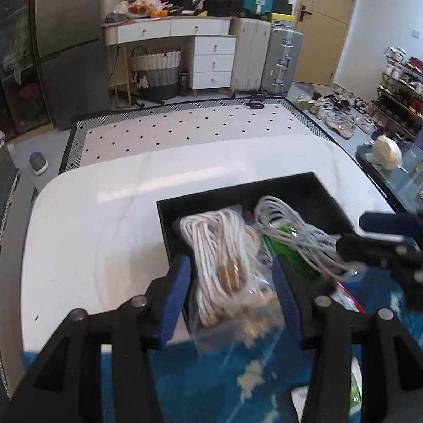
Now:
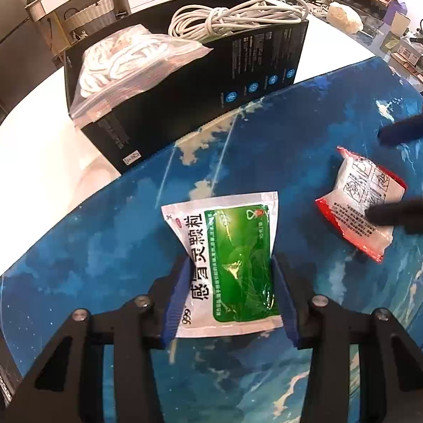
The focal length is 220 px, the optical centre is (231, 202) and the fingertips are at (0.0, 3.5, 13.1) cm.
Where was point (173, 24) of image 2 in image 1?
[259, 207]
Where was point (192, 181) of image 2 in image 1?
[249, 359]
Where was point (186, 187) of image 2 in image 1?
[244, 361]
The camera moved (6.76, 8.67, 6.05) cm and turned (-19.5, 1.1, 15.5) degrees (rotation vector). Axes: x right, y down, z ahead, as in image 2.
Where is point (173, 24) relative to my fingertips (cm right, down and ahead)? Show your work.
Same point in image 1: (259, 207)
Lens distortion: too large to triangulate
Depth by eye ≈ 14.2 cm
Right of the camera ≈ -5.2 cm
Down from the camera ≈ -15.9 cm
From the fingertips = (right, down, depth) - fingertips = (-5.2, -15.9, 14.2) - (0.0, 3.5, 13.1) = (-5.2, -19.4, 1.1) cm
Between the fingers? no
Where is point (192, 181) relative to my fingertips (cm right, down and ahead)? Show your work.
Same point in image 1: (249, 359)
Lens distortion: too large to triangulate
Depth by eye ≈ 13.9 cm
Right of the camera = (x - centre x) * depth / focal length = (192 - 231) * 13.9 / 220 = -2.5 cm
Down from the camera = (y - centre y) * depth / focal length = (181 - 202) * 13.9 / 220 = -1.3 cm
From the fingertips = (right, down, depth) - fingertips = (-2.5, -1.3, 13.9) - (0.0, 3.5, 13.1) = (-2.5, -4.8, 0.8) cm
Between the fingers? no
